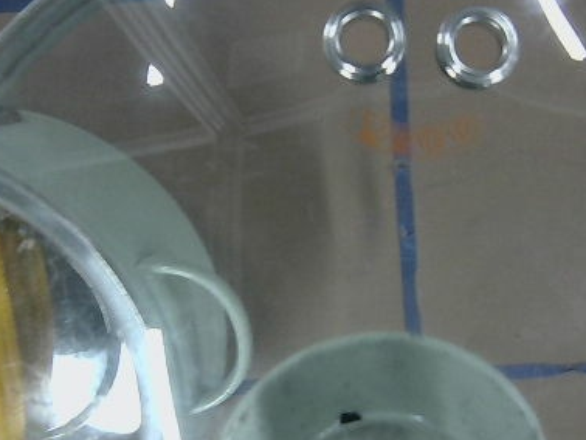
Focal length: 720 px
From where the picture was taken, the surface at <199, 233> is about forty-three centimetres away.
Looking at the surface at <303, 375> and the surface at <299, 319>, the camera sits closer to the surface at <303, 375>.
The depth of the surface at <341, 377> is fourteen centimetres.
